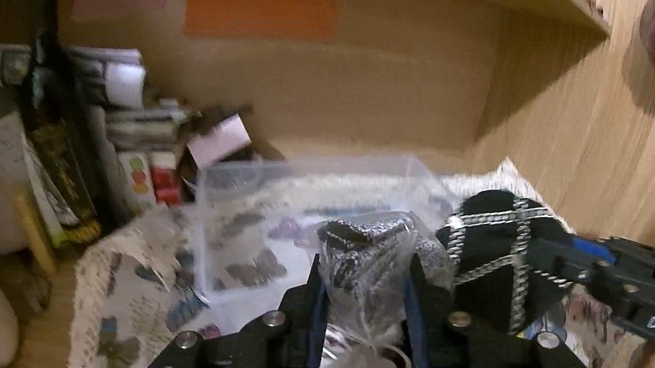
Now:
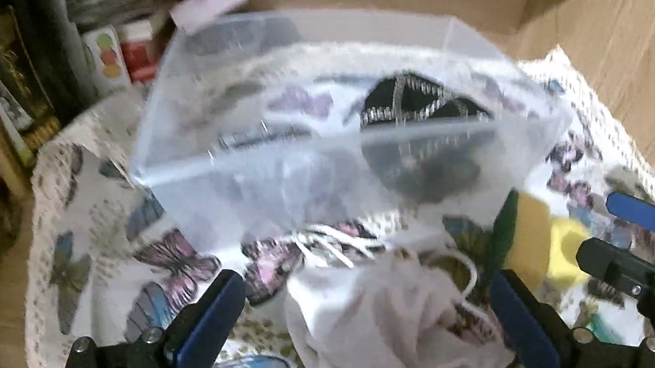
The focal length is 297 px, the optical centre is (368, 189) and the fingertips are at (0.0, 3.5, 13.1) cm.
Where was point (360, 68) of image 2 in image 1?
[338, 201]
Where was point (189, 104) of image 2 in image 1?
[208, 228]
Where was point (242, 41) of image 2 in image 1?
[246, 178]
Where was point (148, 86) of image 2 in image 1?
[177, 212]
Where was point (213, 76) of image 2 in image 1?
[225, 206]
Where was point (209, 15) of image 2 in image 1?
[220, 152]
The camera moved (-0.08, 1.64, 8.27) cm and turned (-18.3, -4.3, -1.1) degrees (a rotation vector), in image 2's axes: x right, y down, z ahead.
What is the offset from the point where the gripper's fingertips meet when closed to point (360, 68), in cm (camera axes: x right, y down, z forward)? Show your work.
Match in image 1: (338, 201)
Lens distortion: too large to triangulate
Depth: about 29.1 cm
Right of the camera: about -0.8 cm
Down from the camera: about -12.7 cm
From the fingertips = (right, down, depth) - fingertips = (-0.8, -12.7, 29.1) - (0.0, 3.5, 13.1) = (-0.8, -16.2, 16.0) cm
Between the fingers? no
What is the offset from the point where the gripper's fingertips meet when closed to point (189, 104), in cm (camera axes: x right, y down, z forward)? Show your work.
Match in image 1: (208, 228)
Lens distortion: too large to triangulate
Depth: about 19.8 cm
Right of the camera: about -14.2 cm
Down from the camera: about -6.8 cm
From the fingertips = (right, down, depth) - fingertips = (-14.2, -6.8, 19.8) - (0.0, 3.5, 13.1) = (-14.2, -10.3, 6.7) cm
Between the fingers? no
